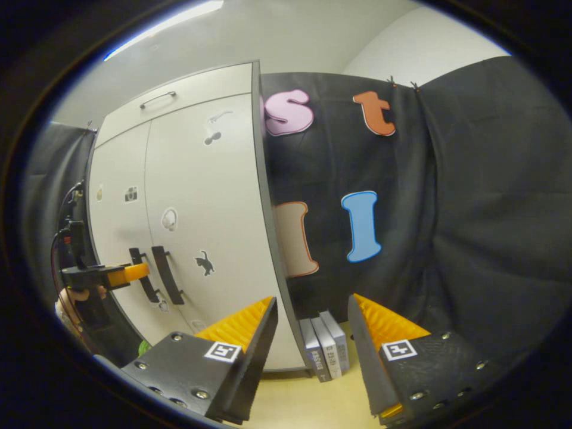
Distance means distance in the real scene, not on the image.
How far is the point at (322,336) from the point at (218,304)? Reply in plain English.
The vector from the point at (322,336) to the point at (218,304) has a length of 30.3 cm.
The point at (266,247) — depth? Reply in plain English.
The photo places the point at (266,247) at a depth of 35.9 cm.
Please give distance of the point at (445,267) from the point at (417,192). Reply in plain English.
The estimated distance from the point at (417,192) to the point at (445,267) is 39.9 cm.
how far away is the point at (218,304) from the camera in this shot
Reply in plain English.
In this image, the depth of the point at (218,304) is roughly 36.0 cm.
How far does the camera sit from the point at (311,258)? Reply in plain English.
From where the picture was taken, the point at (311,258) is about 69.5 cm away.
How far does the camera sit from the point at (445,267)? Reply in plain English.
The point at (445,267) is at a depth of 57.3 cm.
